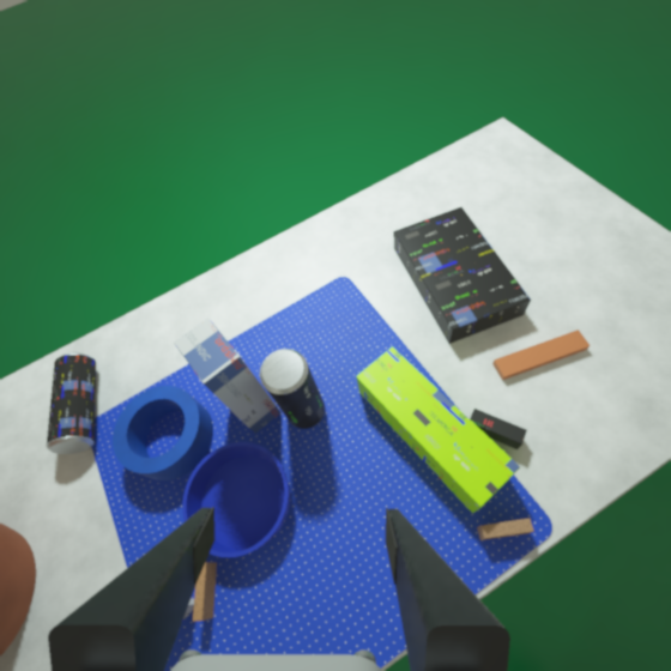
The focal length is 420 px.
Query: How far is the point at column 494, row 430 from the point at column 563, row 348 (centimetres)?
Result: 15.7 cm
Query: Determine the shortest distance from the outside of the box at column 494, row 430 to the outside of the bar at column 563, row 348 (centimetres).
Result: 6.1 cm
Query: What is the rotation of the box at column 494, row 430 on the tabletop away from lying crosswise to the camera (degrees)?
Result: 28 deg
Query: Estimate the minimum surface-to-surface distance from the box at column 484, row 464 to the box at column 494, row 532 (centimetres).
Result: 1.5 cm
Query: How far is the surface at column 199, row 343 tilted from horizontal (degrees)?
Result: 0 deg
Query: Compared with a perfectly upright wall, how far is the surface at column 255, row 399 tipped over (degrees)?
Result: 0 deg
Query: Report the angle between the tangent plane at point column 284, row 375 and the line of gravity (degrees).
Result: 90 deg
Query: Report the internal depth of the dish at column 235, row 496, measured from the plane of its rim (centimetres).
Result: 3.2 cm
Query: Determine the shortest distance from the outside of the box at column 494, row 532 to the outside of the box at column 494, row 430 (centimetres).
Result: 7.8 cm
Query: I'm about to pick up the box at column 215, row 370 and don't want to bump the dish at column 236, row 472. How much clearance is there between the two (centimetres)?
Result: 2.0 cm
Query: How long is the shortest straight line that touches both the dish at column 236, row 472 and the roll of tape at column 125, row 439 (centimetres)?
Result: 1.7 cm
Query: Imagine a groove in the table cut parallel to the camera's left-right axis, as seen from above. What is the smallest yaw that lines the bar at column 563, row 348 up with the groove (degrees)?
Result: 18 deg
